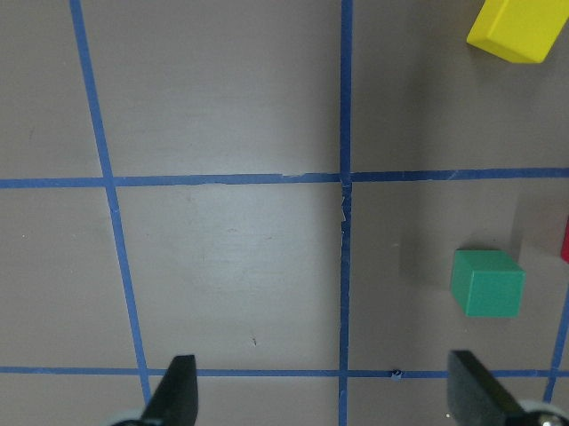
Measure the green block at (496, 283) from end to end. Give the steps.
True span: about 6.6 cm
Endpoints: (452, 283), (524, 283)
Span in the image = 524 - 452 = 72 px
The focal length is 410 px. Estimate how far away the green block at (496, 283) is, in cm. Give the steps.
Distance = focal length * true span / span in the image = 410 * 6.6 / 72 = 37.6 cm
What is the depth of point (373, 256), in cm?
43.4
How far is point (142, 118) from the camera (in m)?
0.398
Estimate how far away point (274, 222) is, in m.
0.427
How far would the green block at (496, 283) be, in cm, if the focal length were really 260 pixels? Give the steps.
Distance = focal length * true span / span in the image = 260 * 6.6 / 72 = 23.8 cm
